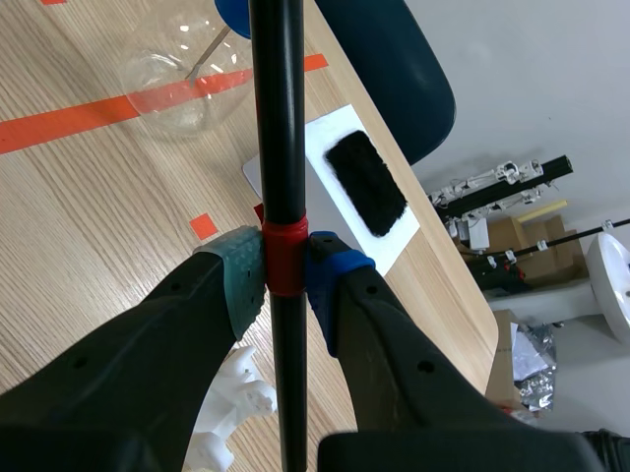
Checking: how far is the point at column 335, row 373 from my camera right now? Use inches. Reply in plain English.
The point at column 335, row 373 appears at a camera distance of 15.0 inches.
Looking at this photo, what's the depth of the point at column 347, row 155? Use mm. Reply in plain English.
The camera sees the point at column 347, row 155 at a depth of 366 millimeters.
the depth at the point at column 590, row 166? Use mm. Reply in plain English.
The estimated depth of the point at column 590, row 166 from the camera is 1789 millimeters.
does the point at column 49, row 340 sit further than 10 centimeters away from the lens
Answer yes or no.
yes
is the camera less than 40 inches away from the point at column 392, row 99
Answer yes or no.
yes
